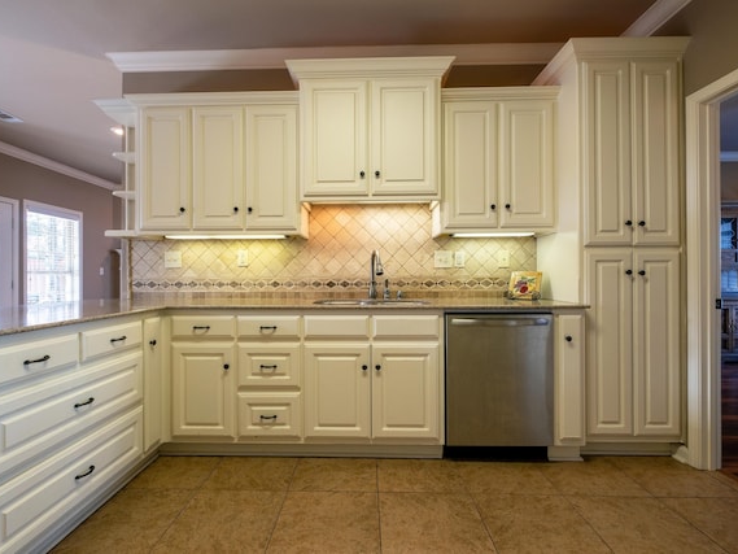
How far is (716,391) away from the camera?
2.14 m

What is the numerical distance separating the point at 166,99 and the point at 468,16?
193 cm

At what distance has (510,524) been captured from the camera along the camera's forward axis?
1.68 meters

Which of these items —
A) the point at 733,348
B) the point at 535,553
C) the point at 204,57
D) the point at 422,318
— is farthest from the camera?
the point at 733,348

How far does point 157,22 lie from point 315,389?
7.89 ft

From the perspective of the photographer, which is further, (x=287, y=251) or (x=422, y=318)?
(x=287, y=251)

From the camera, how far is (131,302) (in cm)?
247

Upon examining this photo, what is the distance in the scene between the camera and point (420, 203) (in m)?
2.68

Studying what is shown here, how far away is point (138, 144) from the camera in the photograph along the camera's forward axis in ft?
8.17

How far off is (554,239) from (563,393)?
94cm

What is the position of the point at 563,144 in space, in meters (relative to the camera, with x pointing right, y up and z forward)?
(1.16, 0.79, 2.42)

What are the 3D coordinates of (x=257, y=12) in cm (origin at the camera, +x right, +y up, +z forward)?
(-66, 156, 234)

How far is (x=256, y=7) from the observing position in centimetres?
229

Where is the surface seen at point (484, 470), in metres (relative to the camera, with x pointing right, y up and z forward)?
(0.61, -1.02, 2.13)

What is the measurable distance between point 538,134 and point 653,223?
2.67ft

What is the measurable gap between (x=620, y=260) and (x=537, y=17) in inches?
60.8

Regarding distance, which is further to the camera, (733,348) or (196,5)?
(733,348)

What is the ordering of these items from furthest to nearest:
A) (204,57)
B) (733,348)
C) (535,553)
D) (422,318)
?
(733,348), (204,57), (422,318), (535,553)

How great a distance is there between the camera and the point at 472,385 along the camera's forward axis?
2.20m

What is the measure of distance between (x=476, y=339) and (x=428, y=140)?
121cm

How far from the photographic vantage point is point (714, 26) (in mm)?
2092

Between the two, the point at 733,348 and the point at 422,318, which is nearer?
the point at 422,318

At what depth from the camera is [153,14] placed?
2323 mm
